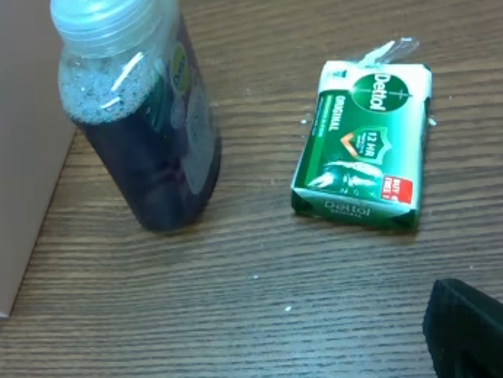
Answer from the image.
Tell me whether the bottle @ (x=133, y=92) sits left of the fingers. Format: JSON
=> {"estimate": true}
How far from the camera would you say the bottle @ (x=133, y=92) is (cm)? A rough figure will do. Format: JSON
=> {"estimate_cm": 18}
